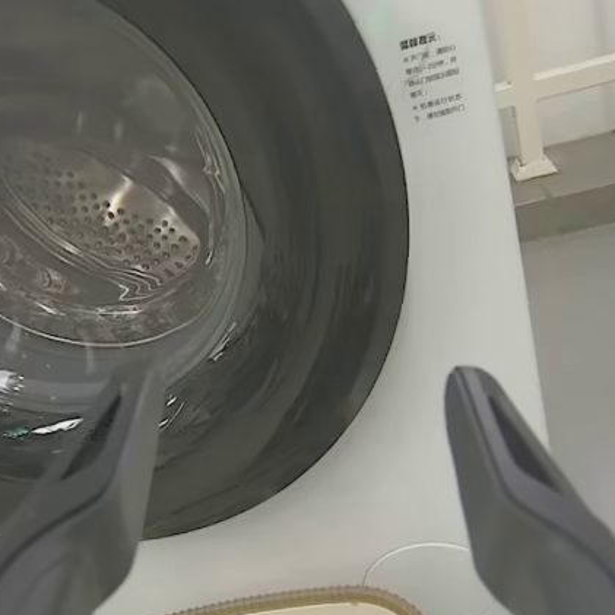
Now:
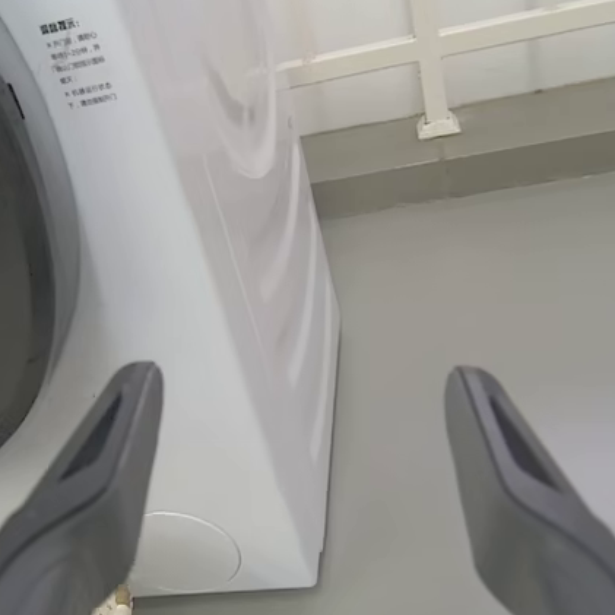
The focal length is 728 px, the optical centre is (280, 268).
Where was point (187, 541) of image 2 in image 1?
[454, 574]
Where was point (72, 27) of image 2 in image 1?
[432, 41]
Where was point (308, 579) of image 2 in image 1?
hidden
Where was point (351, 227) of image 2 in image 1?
hidden
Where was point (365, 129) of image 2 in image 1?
hidden
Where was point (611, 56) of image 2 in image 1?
out of view
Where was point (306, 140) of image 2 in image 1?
hidden
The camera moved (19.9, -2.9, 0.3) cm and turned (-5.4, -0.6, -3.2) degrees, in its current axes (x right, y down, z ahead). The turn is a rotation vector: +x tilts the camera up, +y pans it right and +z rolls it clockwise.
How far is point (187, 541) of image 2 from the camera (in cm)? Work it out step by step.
In image 1: (454, 574)
Lens distortion: small
Without the rotation = (454, 574) rotated by (5.4, 0.6, 3.2) degrees = (441, 506)
Parallax in x = 441 - 187 = 254 px
Pixels from centre = 441 - 280 = 161 px
Depth = (focal length × move right - pixels from centre × move ahead) / parallax = (728 × 19.9 - 161 × 0.3) / 254 = (14487.2 - 48.3) / 254 = 14438.9 / 254 = 56.8 cm
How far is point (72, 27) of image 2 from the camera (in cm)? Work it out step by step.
In image 1: (432, 41)
Lens distortion: small
Without the rotation = (432, 41) rotated by (5.4, 0.6, 3.2) degrees = (460, -28)
Parallax in x = 460 - 72 = 388 px
Pixels from centre = 460 - 280 = 180 px
Depth = (focal length × move right - pixels from centre × move ahead) / parallax = (728 × 19.9 - 180 × 0.3) / 388 = (14487.2 - 54) / 388 = 14433.2 / 388 = 37.2 cm
